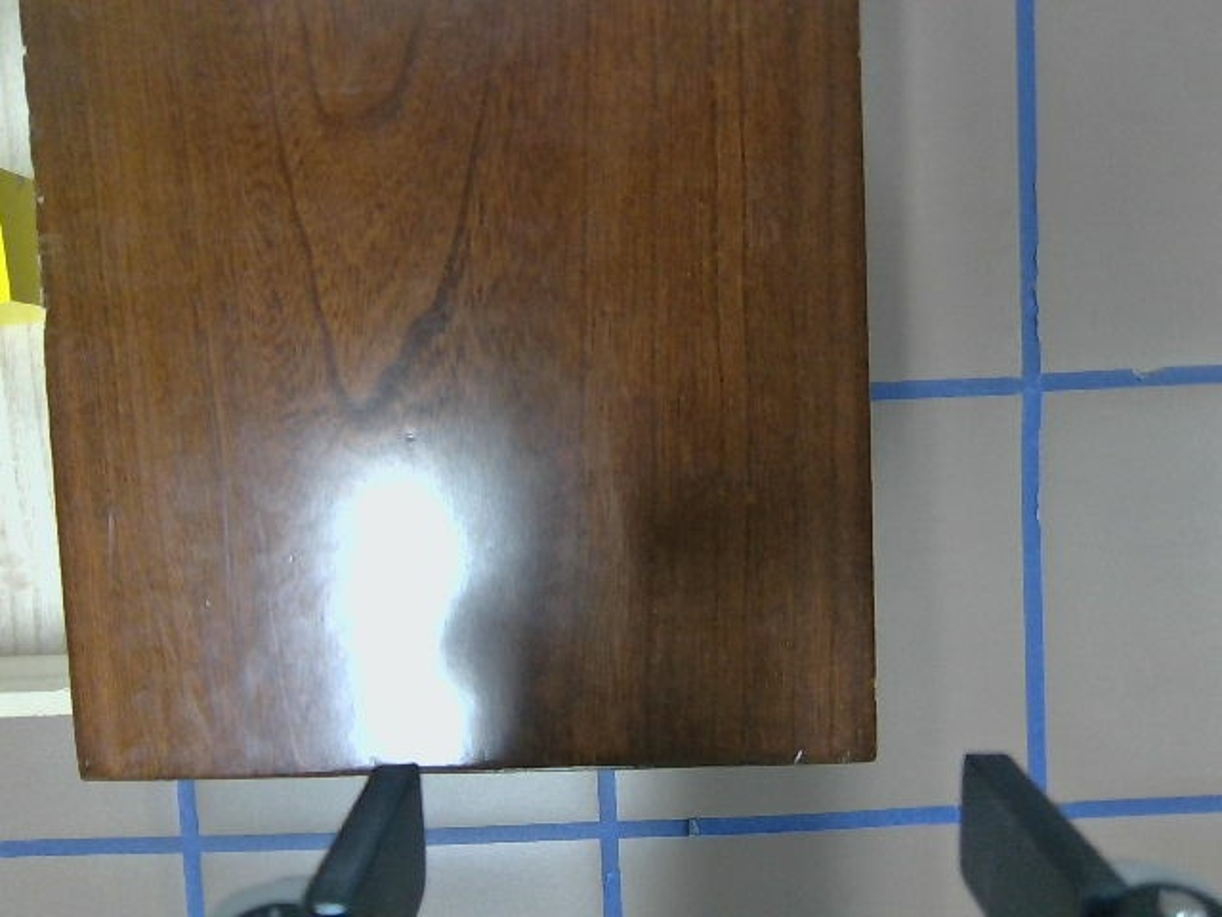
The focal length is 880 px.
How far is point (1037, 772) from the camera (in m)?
0.50
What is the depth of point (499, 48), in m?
0.27
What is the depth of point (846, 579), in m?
0.28
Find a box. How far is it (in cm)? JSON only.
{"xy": [459, 383], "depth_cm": 28.1}
